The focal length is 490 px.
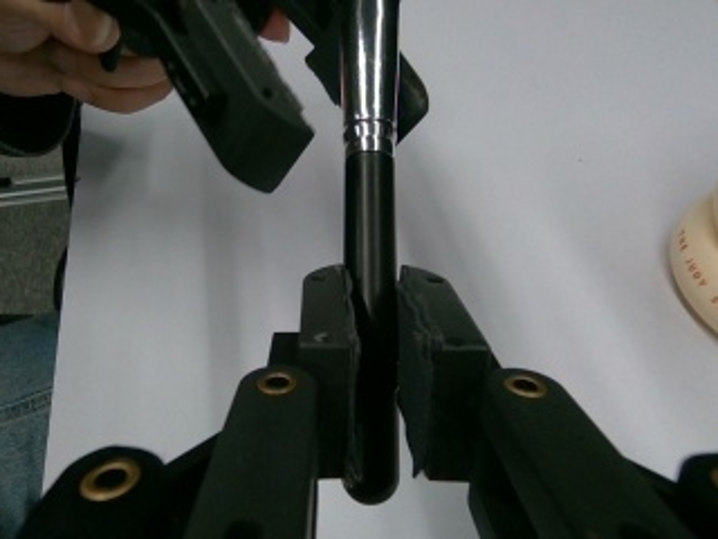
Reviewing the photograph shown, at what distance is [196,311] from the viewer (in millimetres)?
222

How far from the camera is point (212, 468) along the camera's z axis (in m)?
0.052

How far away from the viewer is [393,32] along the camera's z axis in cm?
10.4

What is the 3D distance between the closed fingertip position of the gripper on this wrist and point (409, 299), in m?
0.026

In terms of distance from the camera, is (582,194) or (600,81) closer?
(582,194)

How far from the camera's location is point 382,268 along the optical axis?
0.092 metres

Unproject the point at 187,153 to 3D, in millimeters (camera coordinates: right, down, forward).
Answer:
(-101, -68, 280)

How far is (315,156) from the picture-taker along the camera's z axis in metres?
0.286

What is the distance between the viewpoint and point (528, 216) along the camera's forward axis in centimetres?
27.0

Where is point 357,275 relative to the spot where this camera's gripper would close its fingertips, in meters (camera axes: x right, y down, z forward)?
(-0.001, -0.005, -0.021)

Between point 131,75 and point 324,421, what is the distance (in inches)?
5.90

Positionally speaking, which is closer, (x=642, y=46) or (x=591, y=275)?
(x=591, y=275)

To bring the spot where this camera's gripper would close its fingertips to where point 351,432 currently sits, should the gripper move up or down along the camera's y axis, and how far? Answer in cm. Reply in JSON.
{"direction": "down", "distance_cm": 1.9}

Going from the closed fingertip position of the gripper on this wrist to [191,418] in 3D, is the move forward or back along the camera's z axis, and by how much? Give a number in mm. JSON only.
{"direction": "forward", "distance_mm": 81}

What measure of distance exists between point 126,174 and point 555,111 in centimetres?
27.1

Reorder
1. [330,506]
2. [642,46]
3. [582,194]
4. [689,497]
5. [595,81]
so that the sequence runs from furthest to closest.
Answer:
[642,46], [595,81], [582,194], [330,506], [689,497]

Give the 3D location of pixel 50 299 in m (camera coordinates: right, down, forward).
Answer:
(-0.566, 0.056, 0.851)

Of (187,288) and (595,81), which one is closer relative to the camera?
(187,288)

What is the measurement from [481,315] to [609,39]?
0.923 feet

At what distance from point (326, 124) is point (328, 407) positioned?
0.255m

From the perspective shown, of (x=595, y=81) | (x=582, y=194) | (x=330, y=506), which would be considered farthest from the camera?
(x=595, y=81)

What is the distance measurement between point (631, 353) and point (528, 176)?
0.113 meters

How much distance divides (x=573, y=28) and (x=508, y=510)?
0.421 metres

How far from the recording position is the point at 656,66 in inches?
14.34

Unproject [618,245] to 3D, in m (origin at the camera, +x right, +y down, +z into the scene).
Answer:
(0.133, -0.012, 0.262)

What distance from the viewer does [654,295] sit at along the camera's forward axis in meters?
0.245

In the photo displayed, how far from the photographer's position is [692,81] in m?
0.355
